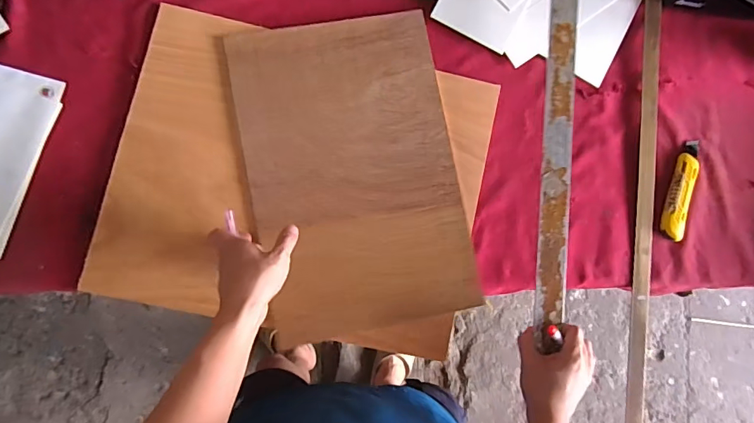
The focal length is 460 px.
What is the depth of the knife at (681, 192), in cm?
66.2
